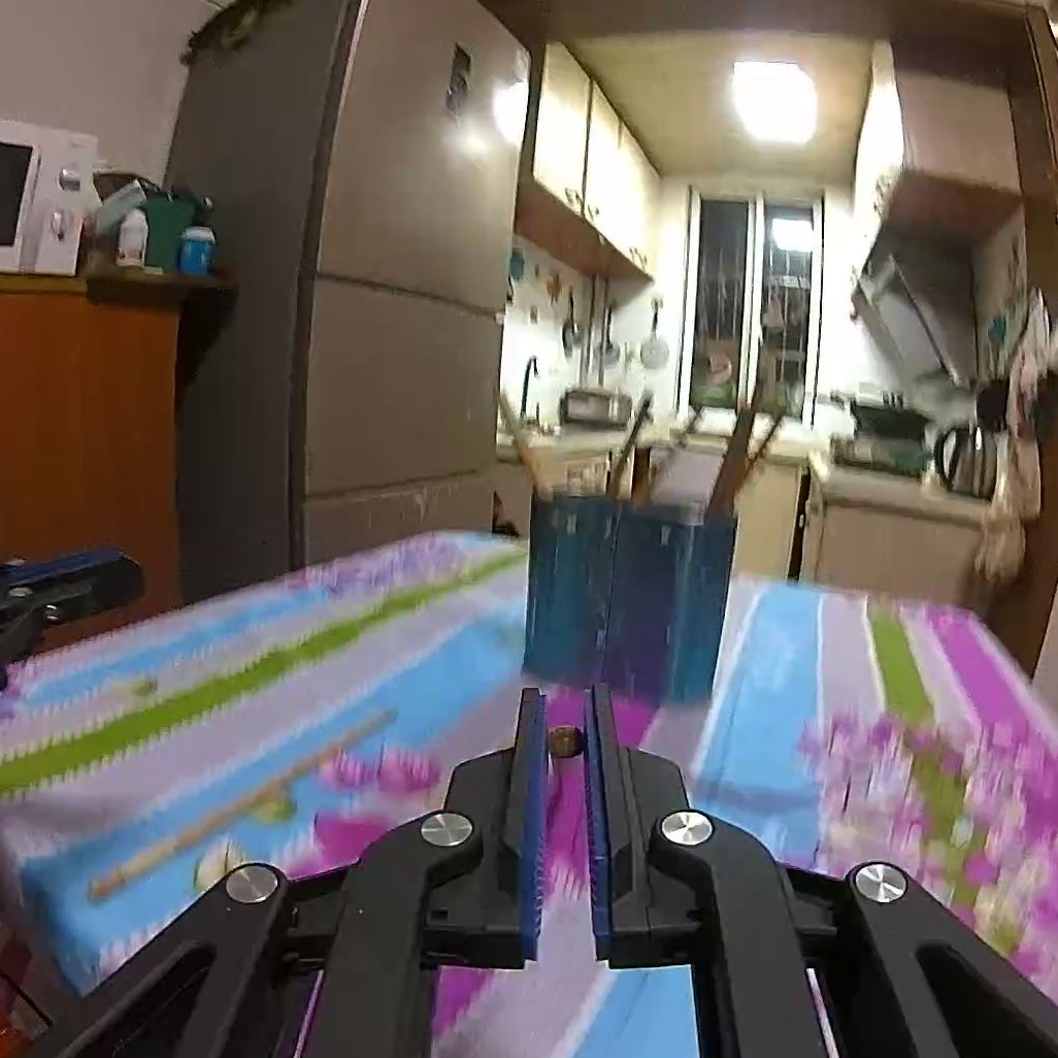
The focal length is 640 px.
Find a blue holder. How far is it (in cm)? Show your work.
Position in the image: (628, 586)
Opposite edges: (528, 587), (723, 609)
Span in pixels = √((723 - 528)² + (609 - 587)²) = 196 px
Physical span ≈ 14.2 cm
Distance = focal length × physical span / span in pixels = 640 × 14.2 / 196 = 46.4 cm
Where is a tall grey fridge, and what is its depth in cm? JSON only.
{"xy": [354, 158], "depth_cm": 84.4}
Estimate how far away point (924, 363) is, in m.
2.135
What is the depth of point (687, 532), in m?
0.411
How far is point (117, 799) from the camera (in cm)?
25.3
